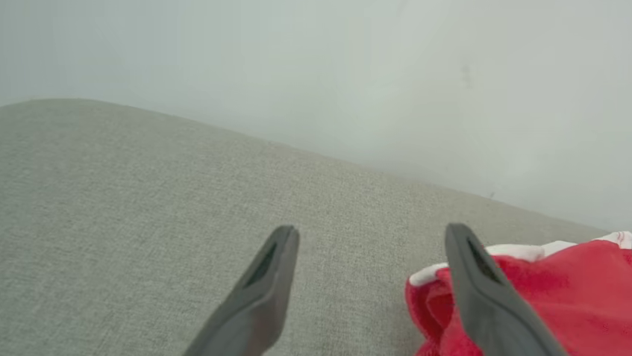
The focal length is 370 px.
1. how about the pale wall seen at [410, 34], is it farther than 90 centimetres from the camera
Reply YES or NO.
NO
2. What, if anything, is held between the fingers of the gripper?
Nothing appears to be held.
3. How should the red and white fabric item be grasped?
It should be pinched gently at a raised fold and lifted slowly so that it does not snag or slip.
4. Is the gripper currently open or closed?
The gripper is open, with its two fingers spread apart.
